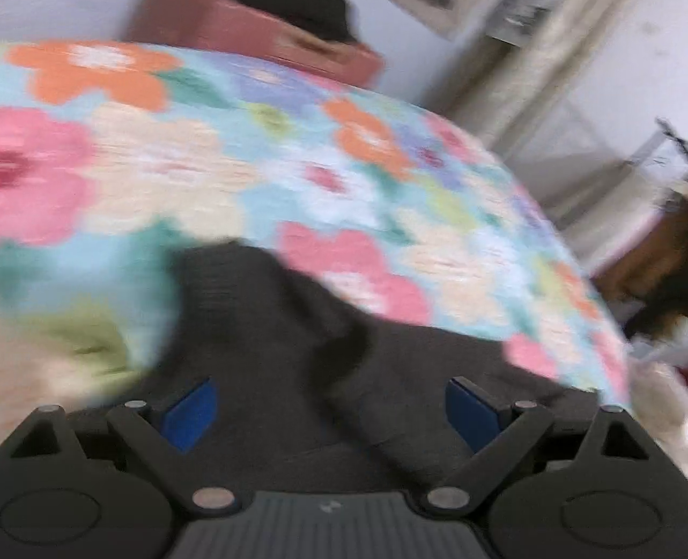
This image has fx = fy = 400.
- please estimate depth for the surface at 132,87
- The depth is 31.2 cm.
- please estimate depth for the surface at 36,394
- The depth is 14.6 cm.
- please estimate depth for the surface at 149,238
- The depth is 24.2 cm.
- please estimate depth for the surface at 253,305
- The depth is 24.0 cm.
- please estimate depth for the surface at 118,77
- The depth is 30.8 cm.
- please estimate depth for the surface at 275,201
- The depth is 33.9 cm.
